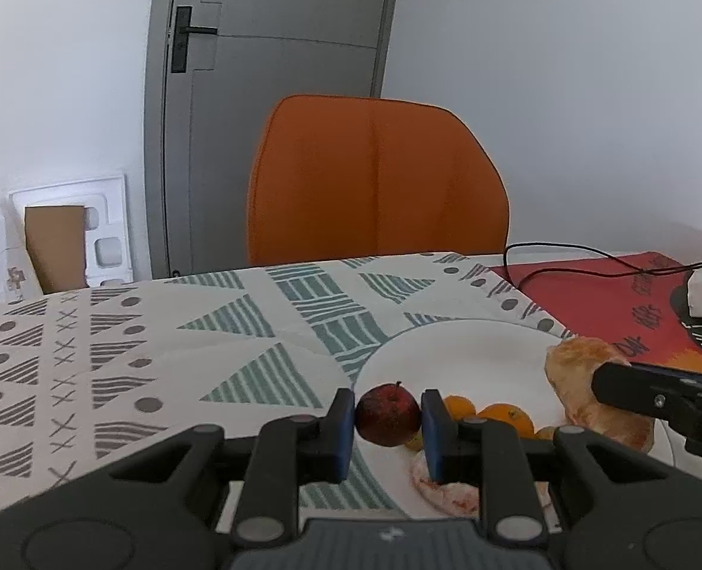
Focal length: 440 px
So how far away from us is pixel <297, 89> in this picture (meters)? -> Around 1.478 m.
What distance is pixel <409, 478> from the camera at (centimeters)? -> Around 20.9 cm.
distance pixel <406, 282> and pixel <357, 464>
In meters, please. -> Around 0.238 m.
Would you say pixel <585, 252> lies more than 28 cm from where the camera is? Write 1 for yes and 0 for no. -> 1
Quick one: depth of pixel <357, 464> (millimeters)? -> Around 237 mm.
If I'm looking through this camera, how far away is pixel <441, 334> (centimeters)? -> Around 30.5 cm.
